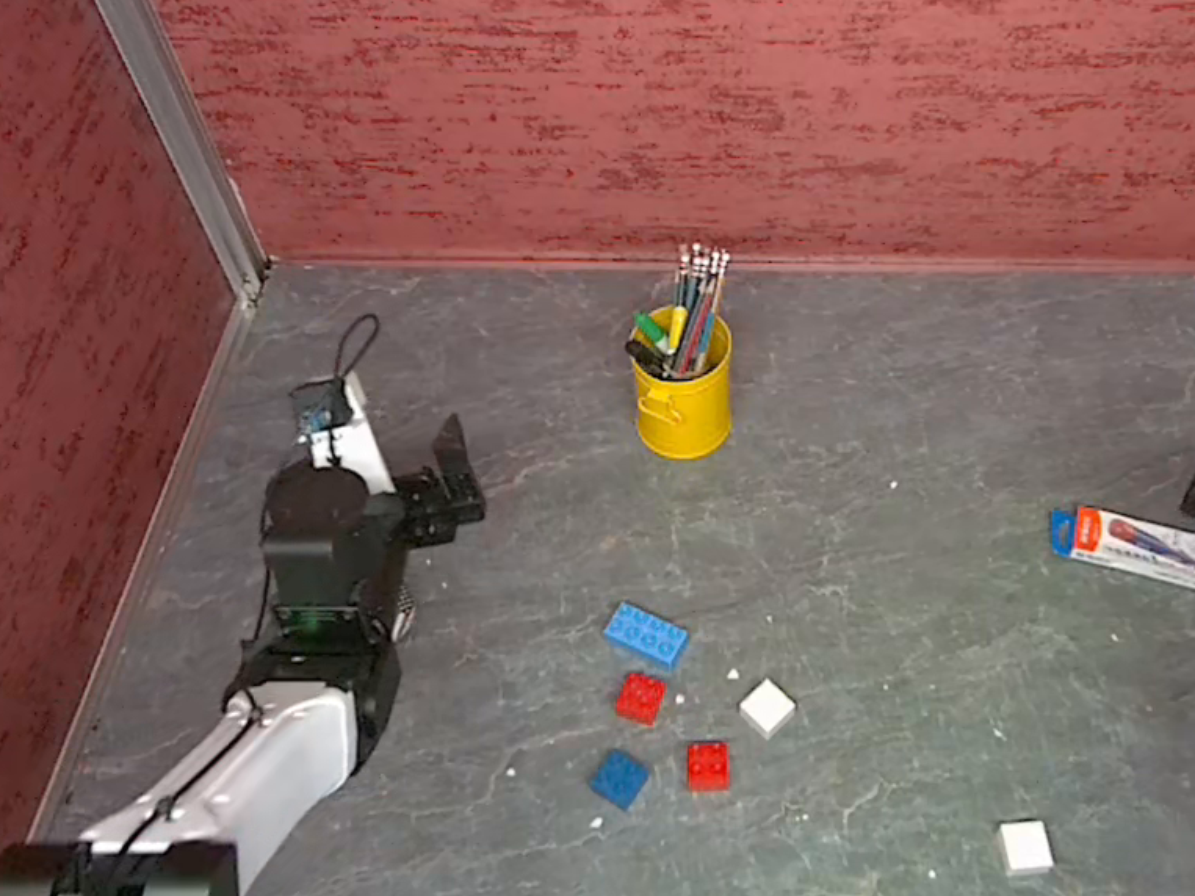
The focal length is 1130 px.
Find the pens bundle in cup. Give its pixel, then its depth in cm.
(674, 343), 101.8 cm
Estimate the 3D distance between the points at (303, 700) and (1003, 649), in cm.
57.8
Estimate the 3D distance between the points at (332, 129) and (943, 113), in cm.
60.2
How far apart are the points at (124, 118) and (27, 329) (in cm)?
24.9
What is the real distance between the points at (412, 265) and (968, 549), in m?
0.67
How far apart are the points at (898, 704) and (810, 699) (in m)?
0.07
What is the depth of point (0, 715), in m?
0.86
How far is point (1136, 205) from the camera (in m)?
1.20
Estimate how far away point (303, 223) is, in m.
1.23
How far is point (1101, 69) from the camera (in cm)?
106.4
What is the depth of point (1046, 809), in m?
0.88
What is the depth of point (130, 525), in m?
1.05
